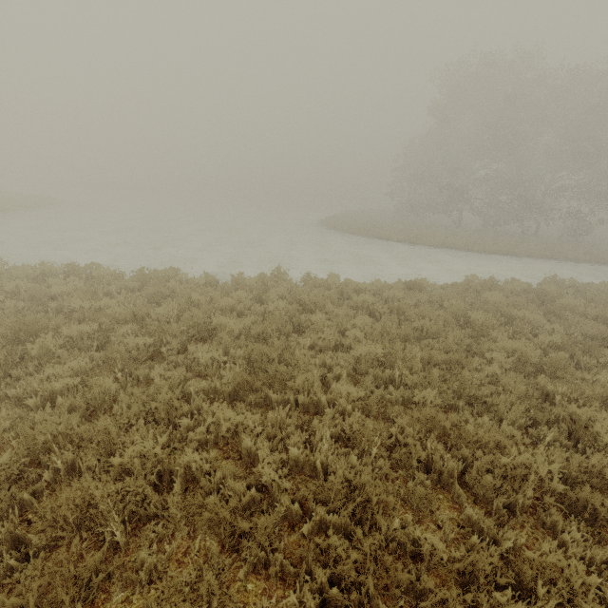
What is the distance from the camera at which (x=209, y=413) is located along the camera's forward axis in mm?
4406

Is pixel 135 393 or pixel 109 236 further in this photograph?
pixel 109 236

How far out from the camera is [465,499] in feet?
12.2

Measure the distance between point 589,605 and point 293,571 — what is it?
2580 millimetres

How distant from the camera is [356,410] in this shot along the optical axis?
4.78m

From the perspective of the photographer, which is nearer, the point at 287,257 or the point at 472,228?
the point at 287,257

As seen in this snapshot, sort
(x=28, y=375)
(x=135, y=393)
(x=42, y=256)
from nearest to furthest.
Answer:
1. (x=135, y=393)
2. (x=28, y=375)
3. (x=42, y=256)

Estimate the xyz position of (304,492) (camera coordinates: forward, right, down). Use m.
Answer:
(3.54, 0.01, 2.19)

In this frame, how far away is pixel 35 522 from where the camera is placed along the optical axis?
3262 millimetres

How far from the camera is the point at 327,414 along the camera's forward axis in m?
4.84

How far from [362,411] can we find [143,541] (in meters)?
3.39

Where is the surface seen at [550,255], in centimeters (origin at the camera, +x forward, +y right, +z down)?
(2316, 1878, -373)

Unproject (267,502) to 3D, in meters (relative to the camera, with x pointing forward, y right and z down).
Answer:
(3.67, -0.44, 2.39)

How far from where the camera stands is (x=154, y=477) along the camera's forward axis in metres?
3.63

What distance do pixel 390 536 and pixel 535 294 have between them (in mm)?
11695

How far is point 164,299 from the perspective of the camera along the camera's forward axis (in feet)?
30.7

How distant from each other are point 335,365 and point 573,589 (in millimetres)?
4217

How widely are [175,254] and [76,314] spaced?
967cm

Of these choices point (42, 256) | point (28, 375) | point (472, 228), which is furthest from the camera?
point (472, 228)

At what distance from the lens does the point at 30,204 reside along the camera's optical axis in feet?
91.1

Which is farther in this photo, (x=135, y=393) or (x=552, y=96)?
(x=552, y=96)

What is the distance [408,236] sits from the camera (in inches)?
1006
